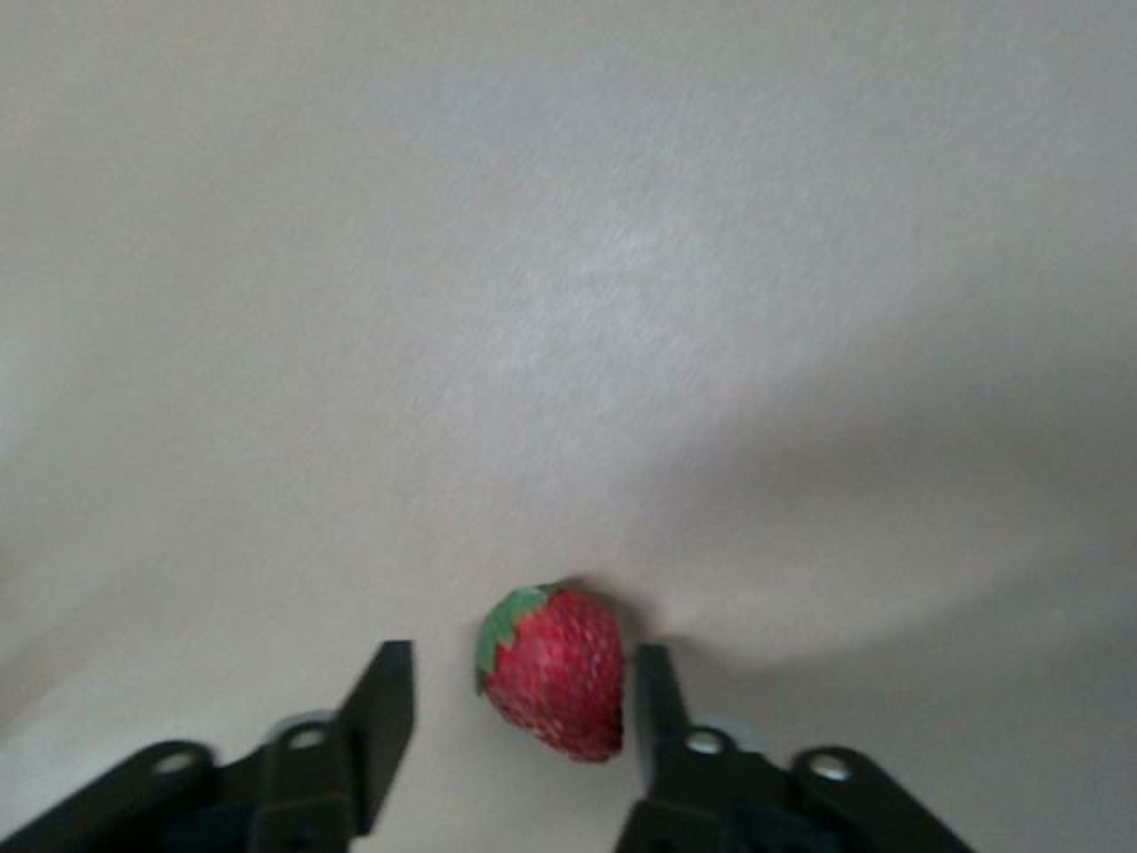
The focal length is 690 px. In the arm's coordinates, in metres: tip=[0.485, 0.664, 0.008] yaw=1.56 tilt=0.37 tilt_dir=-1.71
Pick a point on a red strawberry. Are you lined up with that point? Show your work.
Red strawberry: pixel (551, 658)
Spot straight below the gripper: (527, 679)
Gap right in the image ~ 0.012 m
Gap up in the image ~ 0.011 m
Image right, in the arm's axes = (cos(yaw), sin(yaw)) = (cos(1.56), sin(1.56)) = (0.011, 1.000)
Image up, in the arm's axes = (-sin(yaw), cos(yaw)) = (-1.000, 0.011)
Move = gap right * image right + gap up * image up = 0.012 * (0.011, 1.000) + 0.011 * (-1.000, 0.011) = (-0.011, 0.012) m
New position = tip + move = (0.485, 0.664) + (-0.011, 0.012) = (0.474, 0.676) m
Distance to move = sqrt((-0.011)**2 + 0.012**2) = 0.016 m
Lined up (within 0.02 m)? 0.016 < 0.02, so yes
